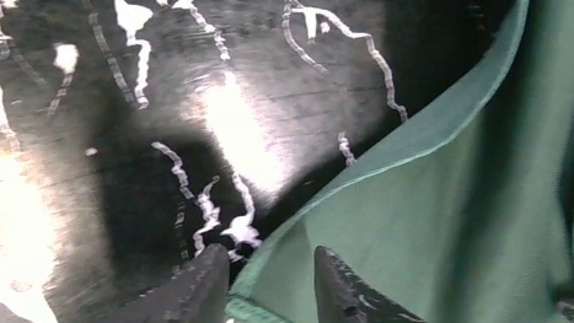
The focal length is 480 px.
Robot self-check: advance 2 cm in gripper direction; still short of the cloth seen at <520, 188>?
Yes.

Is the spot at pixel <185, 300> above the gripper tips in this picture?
No.

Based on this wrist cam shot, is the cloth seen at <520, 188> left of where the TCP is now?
No.

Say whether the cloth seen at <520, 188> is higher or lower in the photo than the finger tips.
Higher.

